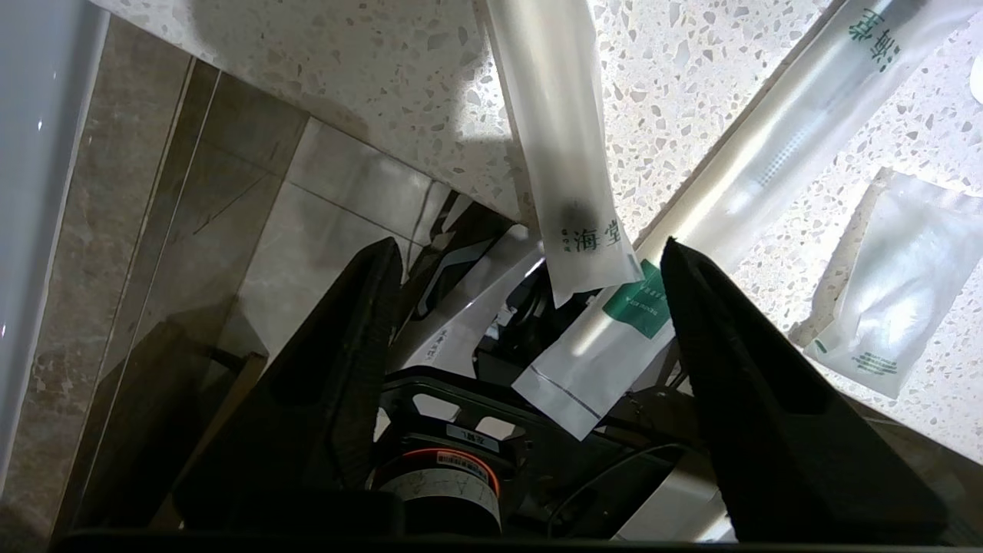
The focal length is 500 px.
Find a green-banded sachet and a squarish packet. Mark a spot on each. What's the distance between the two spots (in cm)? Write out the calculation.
Green-banded sachet: at (768, 170), depth: about 19.5 cm
Squarish packet: at (898, 293), depth: about 20.9 cm
Difference across the image: about 8.0 cm
Depth difference = 20.9 - 19.5 = 1.4 cm
Total distance = sqrt(difference across the image^2 + depth difference^2) = sqrt(8.0^2 + 1.4^2) = 8.1 cm
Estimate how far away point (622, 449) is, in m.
0.37
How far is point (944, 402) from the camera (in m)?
0.27
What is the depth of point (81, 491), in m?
0.65
